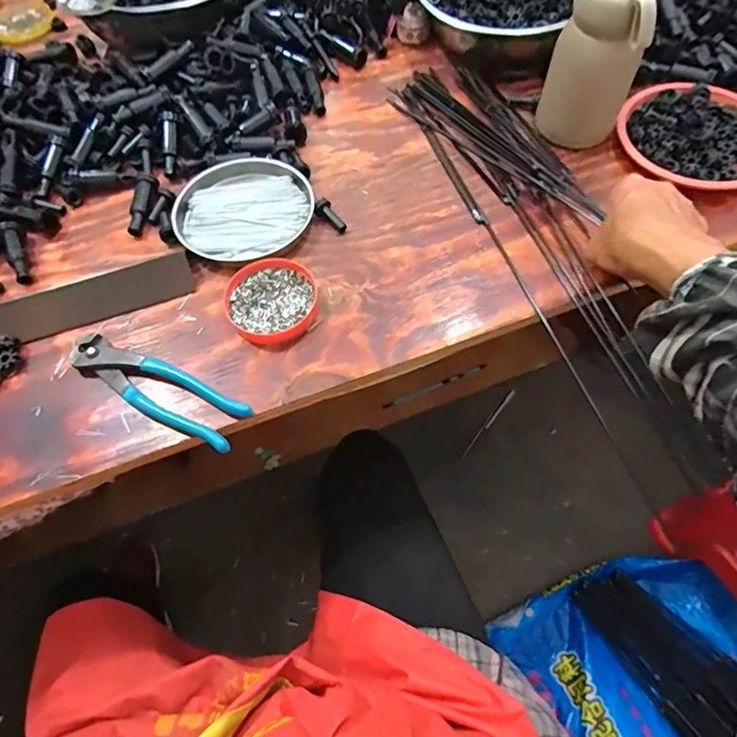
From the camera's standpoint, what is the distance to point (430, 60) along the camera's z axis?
620 millimetres

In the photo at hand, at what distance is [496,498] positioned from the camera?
3.600 feet

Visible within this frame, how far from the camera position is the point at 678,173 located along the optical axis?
1.638ft

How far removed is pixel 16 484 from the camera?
1.252 ft

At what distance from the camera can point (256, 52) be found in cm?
60.2

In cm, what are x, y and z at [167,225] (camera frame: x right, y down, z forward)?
(-19.6, -14.0, 49.0)

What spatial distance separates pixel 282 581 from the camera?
104.9 centimetres

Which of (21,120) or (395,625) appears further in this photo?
(21,120)

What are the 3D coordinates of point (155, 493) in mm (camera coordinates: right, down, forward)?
(-502, 295, 1183)

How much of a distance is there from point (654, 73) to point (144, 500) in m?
1.22

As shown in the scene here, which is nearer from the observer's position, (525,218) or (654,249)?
(654,249)

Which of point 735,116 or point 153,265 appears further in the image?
point 735,116

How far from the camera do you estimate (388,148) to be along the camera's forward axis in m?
0.55

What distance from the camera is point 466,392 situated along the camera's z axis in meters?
1.26

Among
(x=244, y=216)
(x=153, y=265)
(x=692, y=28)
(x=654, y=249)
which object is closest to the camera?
(x=654, y=249)

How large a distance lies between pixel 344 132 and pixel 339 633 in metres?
0.53

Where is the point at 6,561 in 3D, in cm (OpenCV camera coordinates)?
(-78.0, 41.5, 108.1)

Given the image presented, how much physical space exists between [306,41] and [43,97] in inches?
12.01

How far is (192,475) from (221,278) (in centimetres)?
86.1

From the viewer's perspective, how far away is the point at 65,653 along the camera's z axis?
53.2cm

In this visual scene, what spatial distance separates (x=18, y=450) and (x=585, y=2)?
0.61m

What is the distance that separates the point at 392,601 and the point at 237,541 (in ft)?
2.37

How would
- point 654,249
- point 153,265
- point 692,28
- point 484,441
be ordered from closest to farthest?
point 654,249, point 153,265, point 692,28, point 484,441
